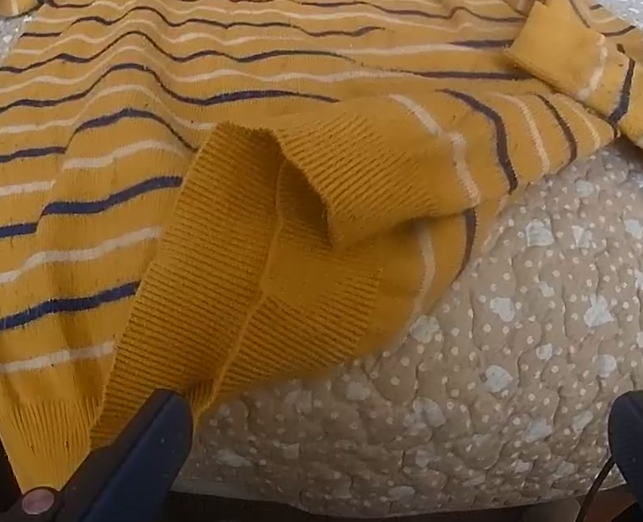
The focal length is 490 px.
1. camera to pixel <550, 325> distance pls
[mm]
197 mm
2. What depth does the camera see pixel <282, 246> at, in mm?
167 mm
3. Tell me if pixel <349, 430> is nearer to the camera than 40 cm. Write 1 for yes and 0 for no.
1
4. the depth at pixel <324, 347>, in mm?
165 mm
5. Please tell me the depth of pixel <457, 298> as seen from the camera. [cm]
19.7 cm
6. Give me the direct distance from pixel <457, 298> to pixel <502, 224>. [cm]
4.4 cm
